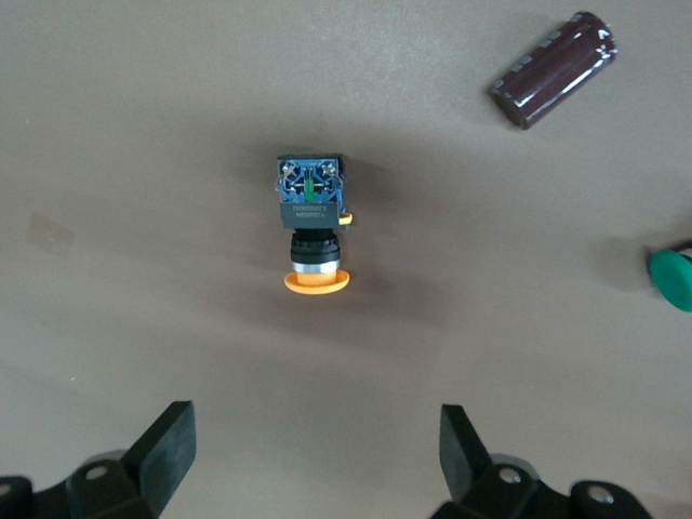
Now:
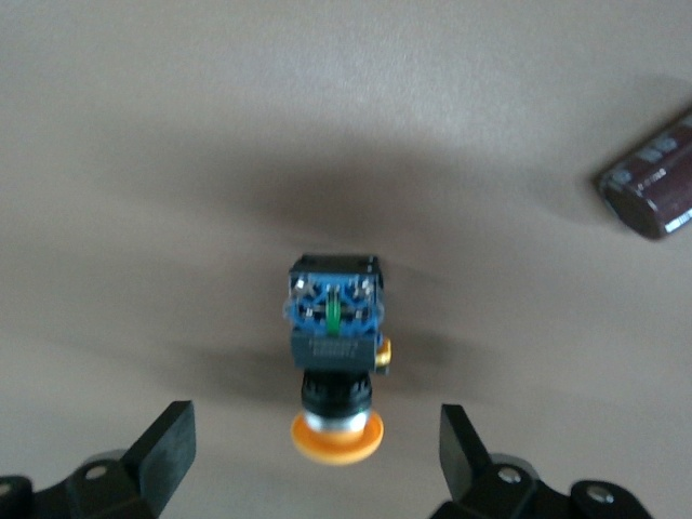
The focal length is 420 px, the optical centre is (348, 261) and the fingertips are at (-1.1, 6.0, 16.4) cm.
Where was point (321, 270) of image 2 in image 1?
[299, 158]
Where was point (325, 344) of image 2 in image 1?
[304, 208]
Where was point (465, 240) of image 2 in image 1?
[402, 139]
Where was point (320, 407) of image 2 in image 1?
[303, 256]
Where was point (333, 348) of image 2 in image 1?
[310, 211]
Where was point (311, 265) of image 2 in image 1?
[293, 157]
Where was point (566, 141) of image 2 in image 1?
[468, 62]
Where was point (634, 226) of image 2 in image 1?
[515, 122]
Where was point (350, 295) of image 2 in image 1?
[320, 174]
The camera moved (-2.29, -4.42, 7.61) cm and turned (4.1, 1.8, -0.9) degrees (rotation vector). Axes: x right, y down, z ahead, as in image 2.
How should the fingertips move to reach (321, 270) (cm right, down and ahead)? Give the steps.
Same point in image 1: (299, 158)
Lens distortion: small
Without the rotation = (299, 158) rotated by (-4.1, -1.8, 0.9) degrees = (288, 188)
Shift in y = 188 - 270 = -82 px
Pixels from centre = 188 - 261 = -73 px
Depth = (focal length × move down - pixels from centre × move ahead) / shift = (420 × (-4.42) - (-73) × 7.61) / (-82) = (-1856.4 - (-555.53)) / (-82) = -1300.87 / (-82) = 15.9 cm
Right of the camera = (x - centre x) × depth / focal length = (321 - 348) × 15.9 / 420 = -1.0 cm
Down from the camera = (y - centre y) × depth / focal length = (270 - 261) × 15.9 / 420 = 0.3 cm
From the fingertips = (right, down, depth) - fingertips = (-1.0, 0.3, 15.9) - (-1.1, 6.0, 16.4) = (0.1, -5.7, -0.5) cm
Between the fingers? no
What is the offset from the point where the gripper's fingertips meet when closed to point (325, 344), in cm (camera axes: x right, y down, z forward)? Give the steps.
Same point in image 1: (304, 208)
Lens distortion: small
Without the rotation = (304, 208) rotated by (-4.1, -1.8, 0.9) degrees = (292, 237)
Shift in y = 237 - 344 = -107 px
Pixels from centre = 237 - 261 = -24 px
Depth = (focal length × move down - pixels from centre × move ahead) / shift = (420 × (-4.42) - (-24) × 7.61) / (-107) = (-1856.4 - (-182.64)) / (-107) = -1673.76 / (-107) = 15.6 cm
Right of the camera = (x - centre x) × depth / focal length = (325 - 348) × 15.6 / 420 = -0.9 cm
Down from the camera = (y - centre y) × depth / focal length = (344 - 261) × 15.6 / 420 = 3.1 cm
From the fingertips = (right, down, depth) - fingertips = (-0.9, 3.1, 15.6) - (-1.1, 6.0, 16.4) = (0.2, -2.9, -0.8) cm
Between the fingers? no
